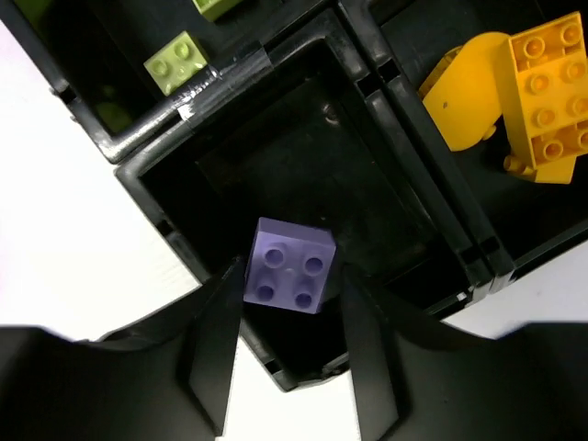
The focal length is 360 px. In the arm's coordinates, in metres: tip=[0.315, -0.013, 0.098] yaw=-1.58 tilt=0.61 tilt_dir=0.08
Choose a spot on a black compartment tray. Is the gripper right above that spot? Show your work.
Black compartment tray: at (413, 157)
Where the gripper would land: (291, 269)
Error right in the image ≈ 0.052 m
Error up in the image ≈ 0.043 m
Image right, in the arm's axes = (cos(yaw), sin(yaw)) = (cos(-1.58), sin(-1.58)) = (-0.009, -1.000)
Image up, in the arm's axes = (-sin(yaw), cos(yaw)) = (1.000, -0.009)
Move = error right × image right + error up × image up = 0.052 × (-0.009, -1.000) + 0.043 × (1.000, -0.009) = (0.043, -0.052) m
New position = tip + move = (0.315, -0.013) + (0.043, -0.052) = (0.358, -0.065) m
Length of the move = √(0.043² + (-0.052)²) = 0.067 m
Lined up (within 0.02 m)? 0.067 ≥ 0.02, so no
